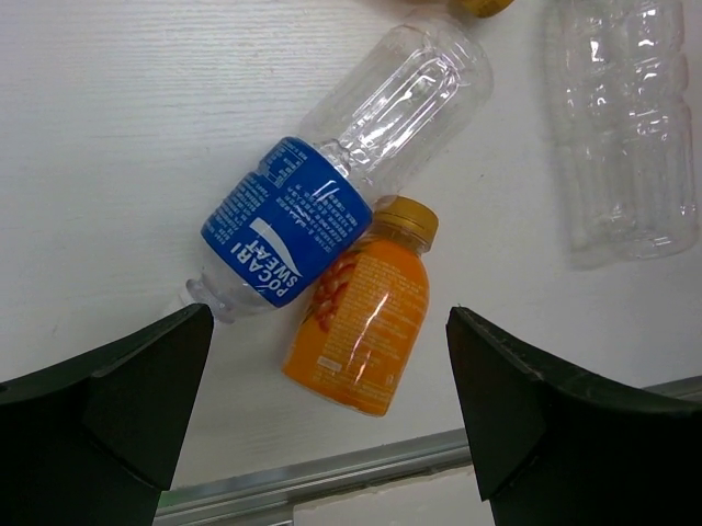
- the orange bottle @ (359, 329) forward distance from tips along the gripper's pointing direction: 0.030m
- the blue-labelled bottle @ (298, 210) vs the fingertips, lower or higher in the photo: higher
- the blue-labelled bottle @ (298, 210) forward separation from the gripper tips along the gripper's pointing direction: 0.063m
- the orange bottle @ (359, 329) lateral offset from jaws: 0.013m to the right
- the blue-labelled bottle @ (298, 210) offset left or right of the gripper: 0.015m to the left
